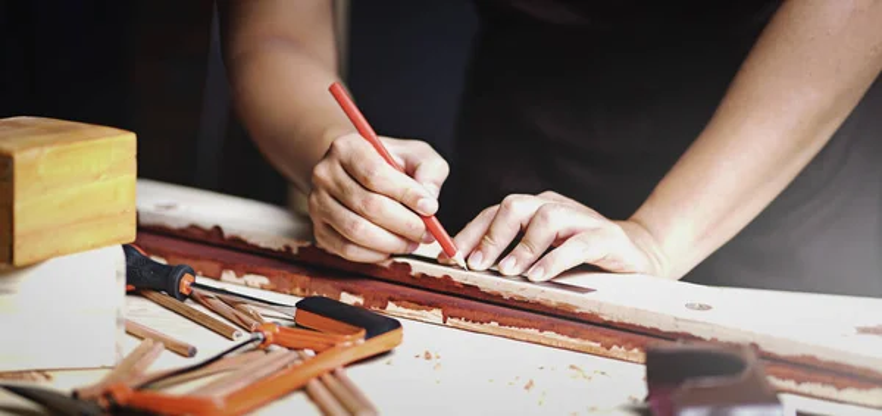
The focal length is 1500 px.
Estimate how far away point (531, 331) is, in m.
1.114
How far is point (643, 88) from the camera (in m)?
1.474
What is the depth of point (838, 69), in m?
1.263
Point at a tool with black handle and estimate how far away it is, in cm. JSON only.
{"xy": [172, 278], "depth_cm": 113.1}
